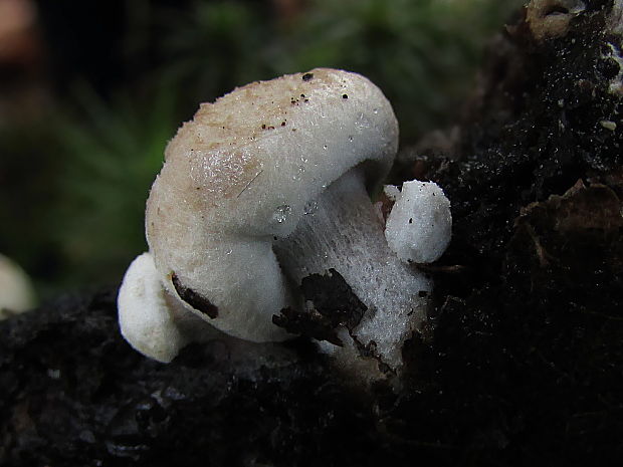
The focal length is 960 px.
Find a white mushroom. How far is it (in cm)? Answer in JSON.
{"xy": [278, 214], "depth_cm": 8.5}
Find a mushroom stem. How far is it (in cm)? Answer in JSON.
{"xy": [360, 265], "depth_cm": 9.2}
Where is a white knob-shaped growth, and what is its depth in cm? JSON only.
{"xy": [418, 222], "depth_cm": 8.8}
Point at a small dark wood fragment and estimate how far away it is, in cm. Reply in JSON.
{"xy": [194, 298], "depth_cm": 8.7}
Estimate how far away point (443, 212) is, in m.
0.09
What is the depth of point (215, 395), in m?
0.10
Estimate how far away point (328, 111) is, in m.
0.09
